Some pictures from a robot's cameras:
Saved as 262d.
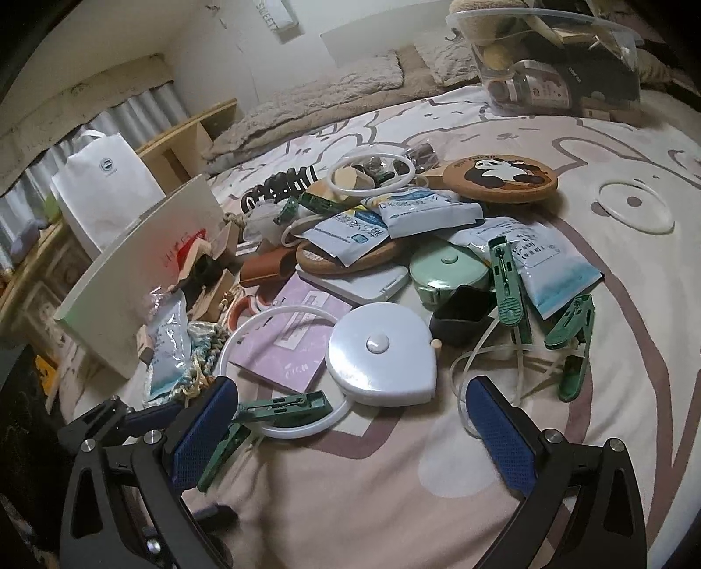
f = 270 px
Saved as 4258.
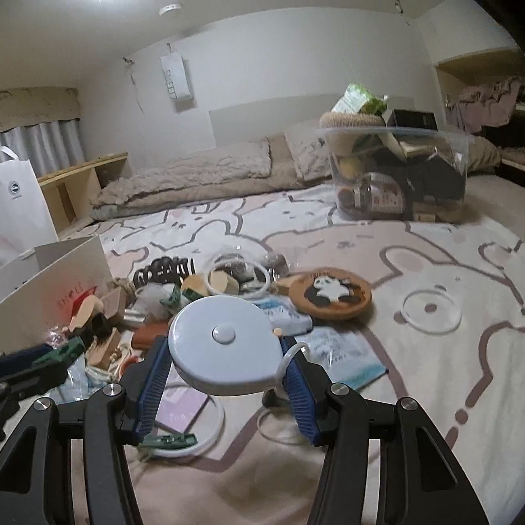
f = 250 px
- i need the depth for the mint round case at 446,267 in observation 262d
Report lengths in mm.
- 144mm
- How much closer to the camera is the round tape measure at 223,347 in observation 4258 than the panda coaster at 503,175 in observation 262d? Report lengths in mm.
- 57mm
